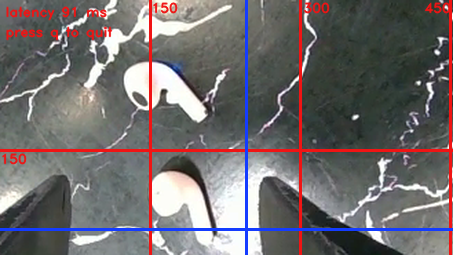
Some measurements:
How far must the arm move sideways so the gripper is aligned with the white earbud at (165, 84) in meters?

right: 0.002 m

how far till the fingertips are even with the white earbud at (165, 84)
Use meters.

0.053 m

